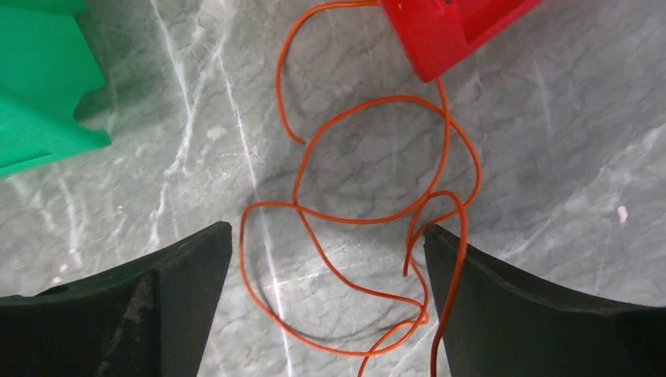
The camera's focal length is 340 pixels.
pixel (551,178) observed depth: 139 mm
pixel (172,60) observed depth: 141 mm
foreground pick, pixel (500,49) vs pixel (287,287): Pixel (500,49)
